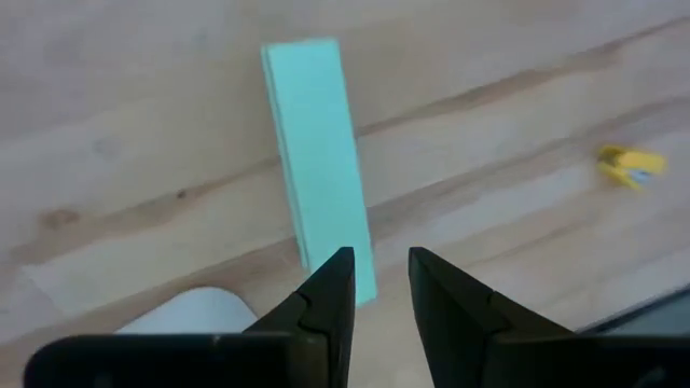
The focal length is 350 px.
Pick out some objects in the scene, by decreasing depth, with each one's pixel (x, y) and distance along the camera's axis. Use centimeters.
yellow plastic clip: [633, 168], 22.2 cm
white rounded object: [206, 309], 20.3 cm
mint green rectangular block: [305, 81], 13.6 cm

